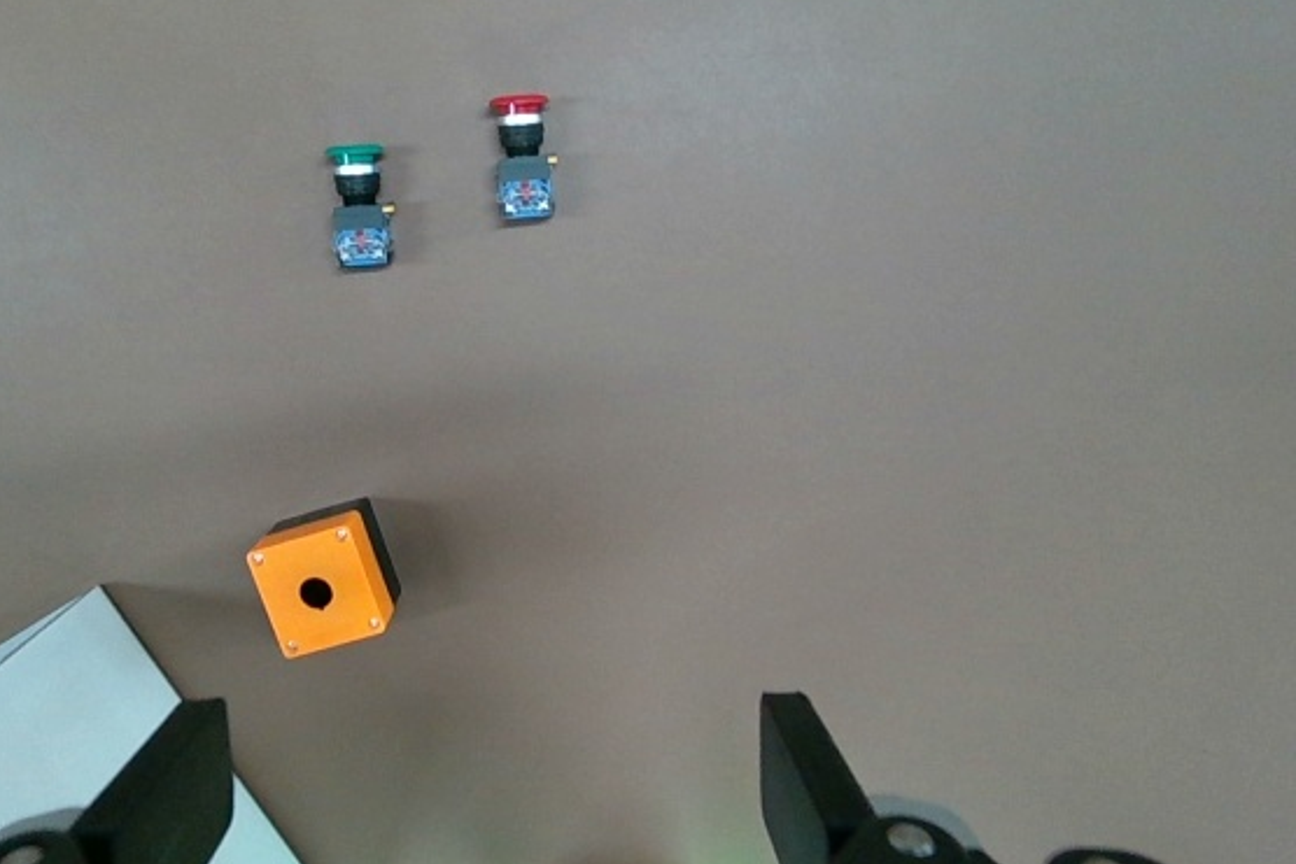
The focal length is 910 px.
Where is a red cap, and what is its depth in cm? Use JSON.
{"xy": [520, 101], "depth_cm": 57.0}
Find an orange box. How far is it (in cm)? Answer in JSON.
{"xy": [325, 571], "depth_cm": 58.8}
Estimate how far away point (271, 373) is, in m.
0.627
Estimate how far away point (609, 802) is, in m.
0.687
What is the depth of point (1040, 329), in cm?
61.5
